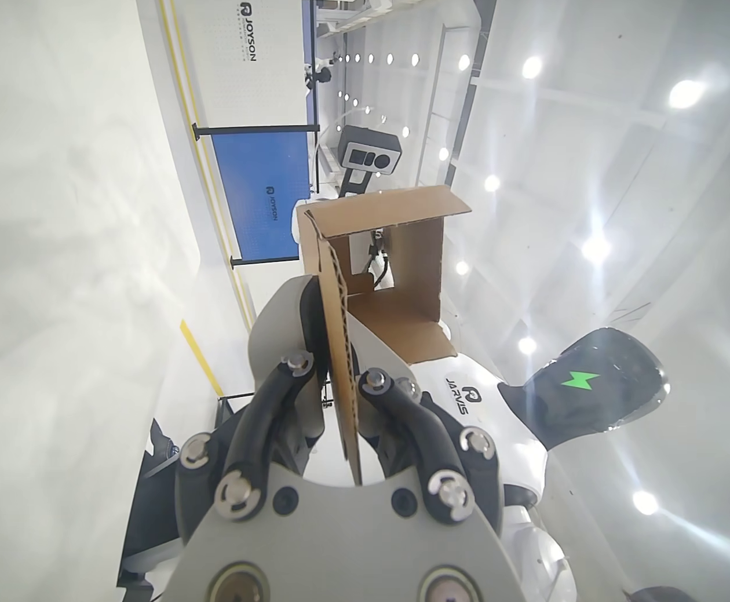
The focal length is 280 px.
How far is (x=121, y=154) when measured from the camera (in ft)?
1.149

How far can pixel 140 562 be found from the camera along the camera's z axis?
1.818 ft

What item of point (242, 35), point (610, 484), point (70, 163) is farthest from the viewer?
point (610, 484)

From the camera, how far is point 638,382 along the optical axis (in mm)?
463

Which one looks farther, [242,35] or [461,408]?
[242,35]

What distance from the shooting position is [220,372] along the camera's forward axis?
251.2cm

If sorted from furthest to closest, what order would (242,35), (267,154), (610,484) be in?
1. (610,484)
2. (267,154)
3. (242,35)

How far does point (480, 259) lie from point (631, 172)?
7.839 ft

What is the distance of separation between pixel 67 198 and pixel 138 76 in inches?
12.12

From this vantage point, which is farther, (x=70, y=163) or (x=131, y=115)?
(x=131, y=115)

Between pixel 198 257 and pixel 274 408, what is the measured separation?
726mm

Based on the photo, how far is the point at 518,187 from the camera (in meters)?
4.368

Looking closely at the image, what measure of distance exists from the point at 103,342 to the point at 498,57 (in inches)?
223.81

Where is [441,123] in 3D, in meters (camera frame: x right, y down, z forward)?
(1.442, -3.362, 5.274)

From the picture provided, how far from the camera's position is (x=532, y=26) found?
350.8 centimetres

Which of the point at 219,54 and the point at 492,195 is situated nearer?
the point at 219,54

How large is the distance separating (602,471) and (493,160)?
4.786 metres

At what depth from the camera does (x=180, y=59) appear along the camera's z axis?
6.775ft

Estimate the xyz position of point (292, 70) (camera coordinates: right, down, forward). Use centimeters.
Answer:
(-62.0, -198.1, 229.3)

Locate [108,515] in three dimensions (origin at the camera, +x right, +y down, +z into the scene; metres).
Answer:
(-0.279, 0.234, 0.255)

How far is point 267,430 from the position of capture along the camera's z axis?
7.1 cm

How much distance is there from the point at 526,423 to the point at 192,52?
3223mm

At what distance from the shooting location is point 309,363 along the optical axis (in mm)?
93
